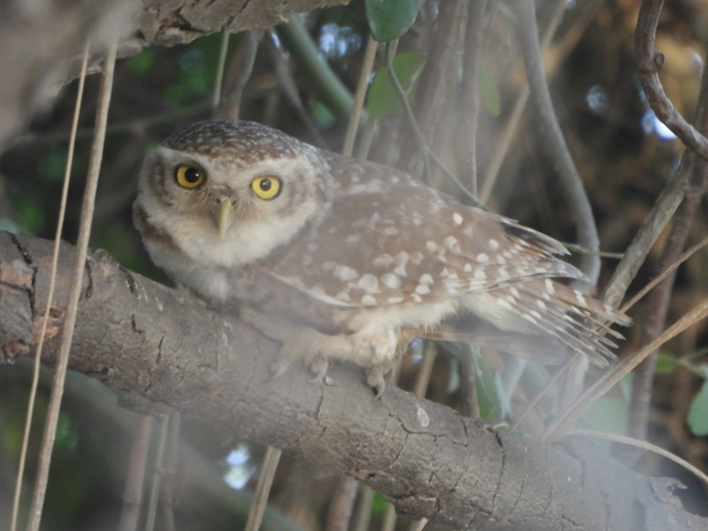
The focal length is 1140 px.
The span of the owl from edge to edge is 8.7 cm.
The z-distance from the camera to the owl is 43.9 cm.
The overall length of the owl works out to 19.5 cm.
